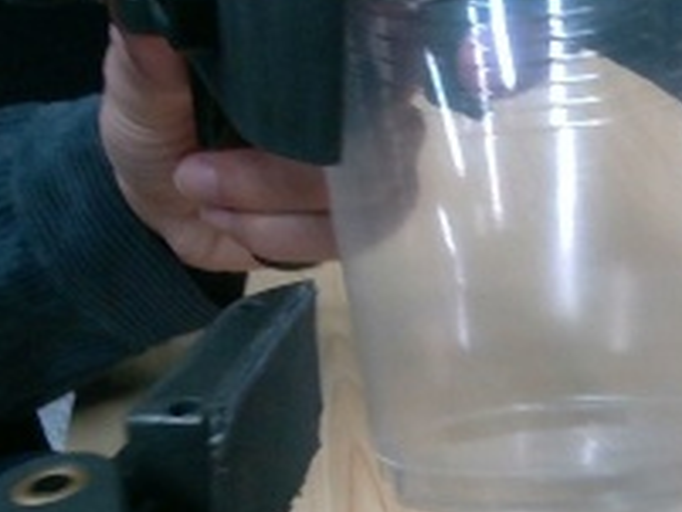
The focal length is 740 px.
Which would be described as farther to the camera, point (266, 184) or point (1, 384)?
point (1, 384)

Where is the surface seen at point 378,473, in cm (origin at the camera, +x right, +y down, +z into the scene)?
(1.5, 8.5, 28.6)

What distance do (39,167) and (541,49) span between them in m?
0.220

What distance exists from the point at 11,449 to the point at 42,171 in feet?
0.878

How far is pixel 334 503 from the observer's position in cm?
28.1

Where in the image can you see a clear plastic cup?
[551, 235]

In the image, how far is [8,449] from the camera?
0.479 metres

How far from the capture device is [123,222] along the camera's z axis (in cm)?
27.4

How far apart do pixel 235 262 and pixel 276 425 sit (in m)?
0.179

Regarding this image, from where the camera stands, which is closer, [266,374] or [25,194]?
[266,374]

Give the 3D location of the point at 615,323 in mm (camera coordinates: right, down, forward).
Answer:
(36, 9, 93)

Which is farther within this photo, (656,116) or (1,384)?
(1,384)

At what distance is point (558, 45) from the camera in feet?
0.309

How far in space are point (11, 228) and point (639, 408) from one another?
0.250 metres

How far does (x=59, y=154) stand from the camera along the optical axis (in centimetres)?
27.6

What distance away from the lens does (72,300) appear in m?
0.288

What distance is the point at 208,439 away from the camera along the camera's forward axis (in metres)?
0.081

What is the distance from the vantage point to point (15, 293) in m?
0.292
